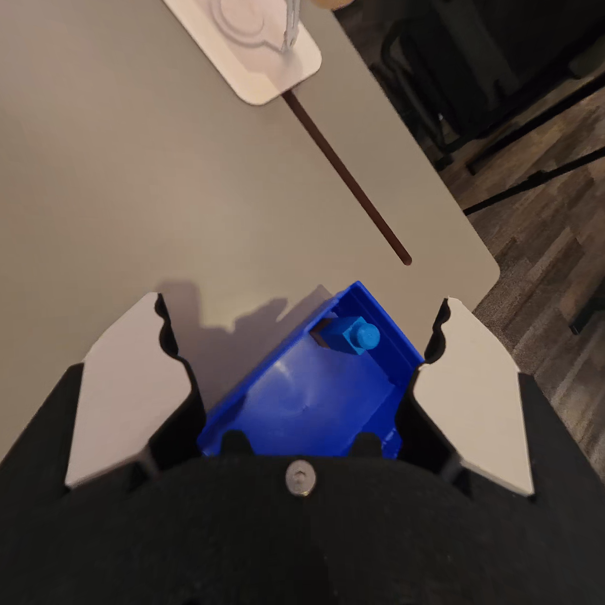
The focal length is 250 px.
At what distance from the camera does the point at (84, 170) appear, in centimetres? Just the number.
31.1
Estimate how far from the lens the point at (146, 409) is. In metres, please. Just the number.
0.065
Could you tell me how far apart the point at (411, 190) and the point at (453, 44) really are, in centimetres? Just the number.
78.6
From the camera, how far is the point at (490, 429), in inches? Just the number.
2.4
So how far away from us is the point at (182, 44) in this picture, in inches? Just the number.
14.0
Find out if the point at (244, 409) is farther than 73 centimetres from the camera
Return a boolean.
false
